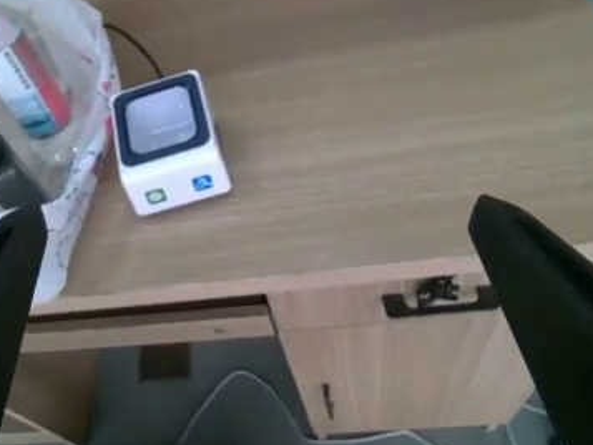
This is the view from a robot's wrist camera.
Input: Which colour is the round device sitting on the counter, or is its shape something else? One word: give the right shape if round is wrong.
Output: Square
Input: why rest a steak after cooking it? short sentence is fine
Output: Resting lets the juices redistribute so less runs out when you cut it.
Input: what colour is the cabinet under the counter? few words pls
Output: Light wood / beige
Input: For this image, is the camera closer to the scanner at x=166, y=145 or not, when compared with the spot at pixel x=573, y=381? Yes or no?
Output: no
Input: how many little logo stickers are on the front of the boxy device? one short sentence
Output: There are two logo stickers on its front.
